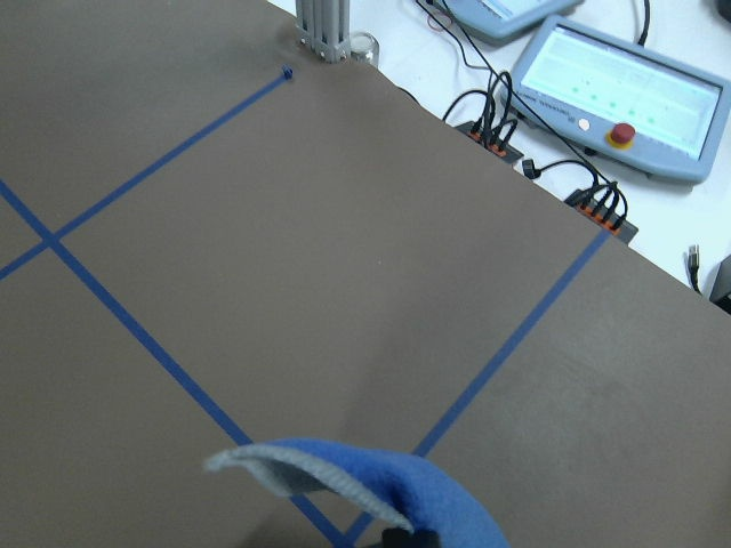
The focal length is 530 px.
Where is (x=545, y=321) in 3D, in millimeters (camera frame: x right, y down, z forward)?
(170, 47, 503)

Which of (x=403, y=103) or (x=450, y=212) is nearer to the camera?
(x=450, y=212)

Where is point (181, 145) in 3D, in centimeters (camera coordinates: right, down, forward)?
(-20.5, -14.0, 58.3)

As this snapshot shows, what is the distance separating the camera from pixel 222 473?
1.382 feet

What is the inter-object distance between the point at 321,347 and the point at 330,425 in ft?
0.229

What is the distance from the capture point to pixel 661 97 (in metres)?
0.767

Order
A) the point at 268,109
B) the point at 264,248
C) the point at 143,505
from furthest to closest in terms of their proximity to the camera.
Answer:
the point at 268,109 > the point at 264,248 > the point at 143,505

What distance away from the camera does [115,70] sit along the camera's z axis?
63.4cm

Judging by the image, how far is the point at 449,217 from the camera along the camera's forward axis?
21.83 inches

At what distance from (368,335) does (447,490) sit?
0.951ft

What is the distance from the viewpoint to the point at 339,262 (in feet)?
1.713

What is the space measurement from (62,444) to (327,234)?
0.294 metres

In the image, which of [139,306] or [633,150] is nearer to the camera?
[139,306]

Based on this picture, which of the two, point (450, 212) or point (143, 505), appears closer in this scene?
point (143, 505)

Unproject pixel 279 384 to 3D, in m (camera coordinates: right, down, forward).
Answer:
(-0.076, 0.098, 0.460)

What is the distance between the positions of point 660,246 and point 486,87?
0.338 m

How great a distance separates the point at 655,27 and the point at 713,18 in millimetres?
117

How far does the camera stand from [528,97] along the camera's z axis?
0.749 m

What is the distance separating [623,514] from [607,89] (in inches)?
23.38

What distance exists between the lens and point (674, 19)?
0.882 meters

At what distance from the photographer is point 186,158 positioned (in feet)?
1.887

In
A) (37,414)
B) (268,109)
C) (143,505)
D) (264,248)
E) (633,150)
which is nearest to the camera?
(143,505)

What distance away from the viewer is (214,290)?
501mm
